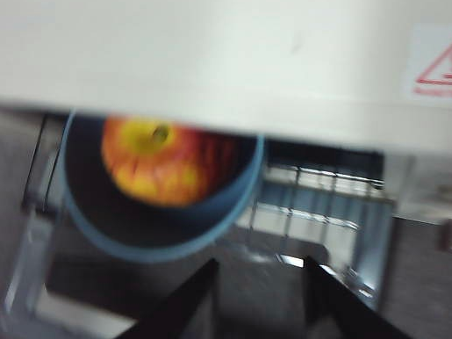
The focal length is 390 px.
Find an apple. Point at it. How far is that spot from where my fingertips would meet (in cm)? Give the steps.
Where the fingertips would meet: at (262, 271), depth: about 12.3 cm
Apple: at (160, 161), depth: about 20.4 cm
Forward = object depth - fingertip depth = 20.4 - 12.3 = 8.1 cm
Right of the fingertips: about -5.2 cm
Down from the fingertips: about -3.7 cm
Straight-line distance = sqrt(forward^2 + right^2 + down^2) = sqrt(8.1^2 + (-5.2)^2 + (-3.7)^2) = 10.3 cm
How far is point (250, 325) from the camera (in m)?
0.306
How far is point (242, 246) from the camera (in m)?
0.319
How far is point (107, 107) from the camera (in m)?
0.132
